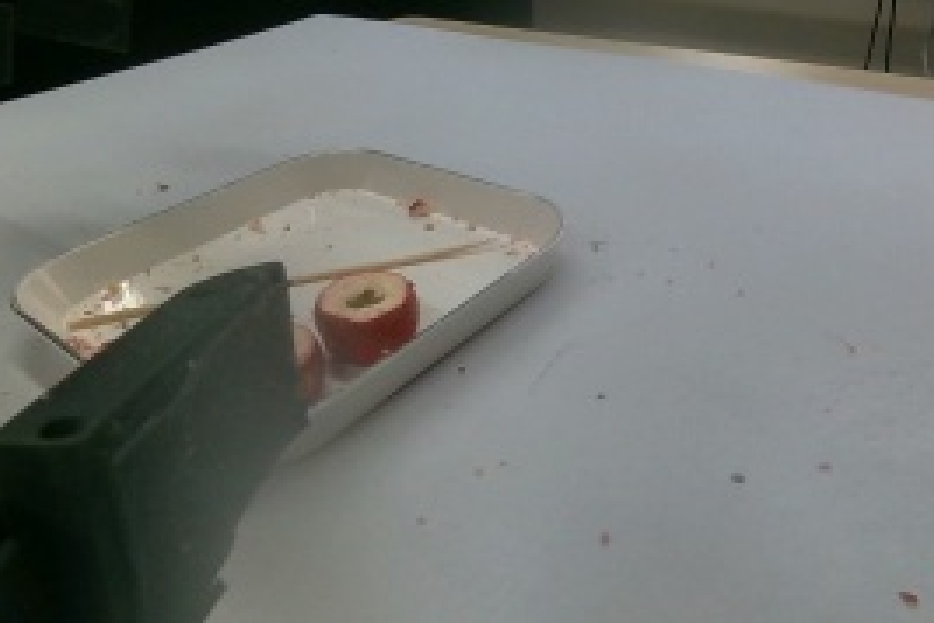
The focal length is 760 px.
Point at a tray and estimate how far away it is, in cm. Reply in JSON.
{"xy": [341, 208], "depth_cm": 32.8}
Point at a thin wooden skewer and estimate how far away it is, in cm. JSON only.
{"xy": [480, 246], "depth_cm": 29.0}
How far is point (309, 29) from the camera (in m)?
0.647
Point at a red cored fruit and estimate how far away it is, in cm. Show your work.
Position in the image: (365, 309)
Edge pixels: (322, 338), (416, 291)
Apparent size = sqrt((416 - 322)**2 + (338 - 291)**2) = 105 px
True size ~ 3.0 cm
Depth = focal length * true size / apparent size = 760 * 3.0 / 105 = 21.7 cm
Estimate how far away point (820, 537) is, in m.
0.168
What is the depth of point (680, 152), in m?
0.365
